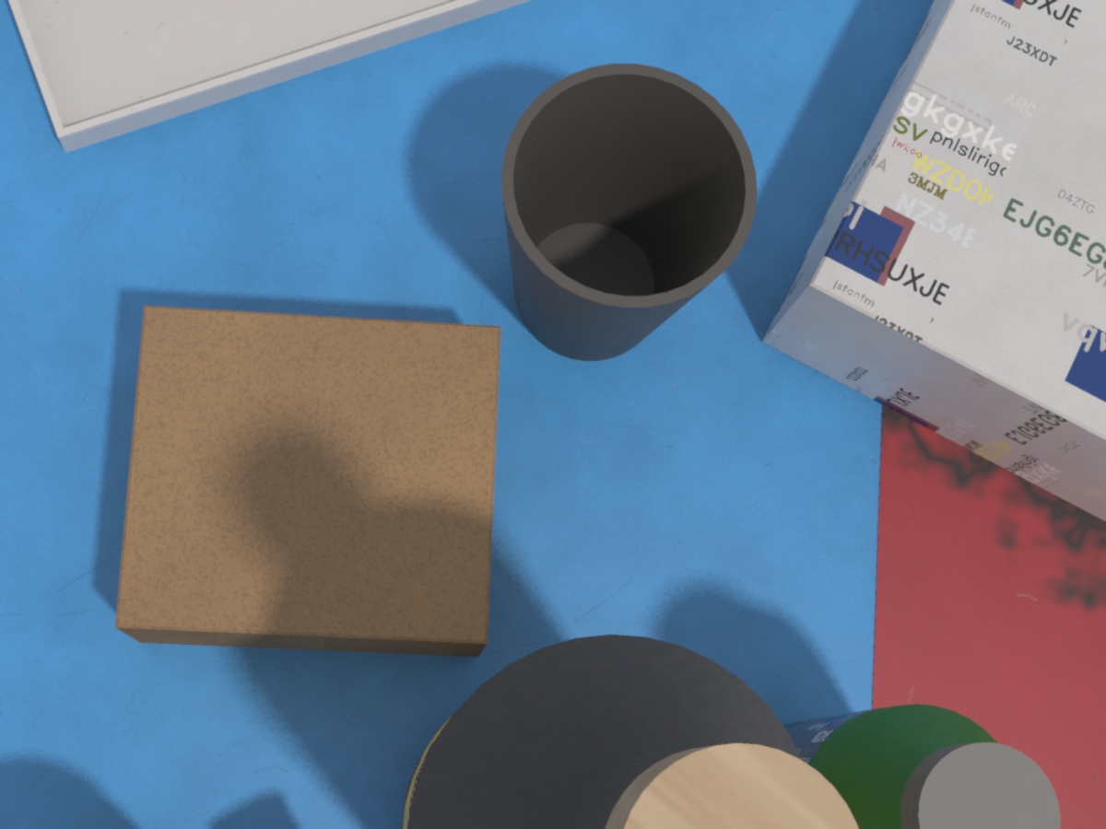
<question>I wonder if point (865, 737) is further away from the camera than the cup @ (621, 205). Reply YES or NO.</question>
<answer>NO</answer>
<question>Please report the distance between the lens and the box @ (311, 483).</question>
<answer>46.0 cm</answer>
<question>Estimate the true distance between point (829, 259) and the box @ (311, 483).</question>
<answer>15.4 cm</answer>
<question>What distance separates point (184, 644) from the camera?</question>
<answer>49.5 cm</answer>
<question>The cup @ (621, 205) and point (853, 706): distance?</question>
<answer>16.5 cm</answer>
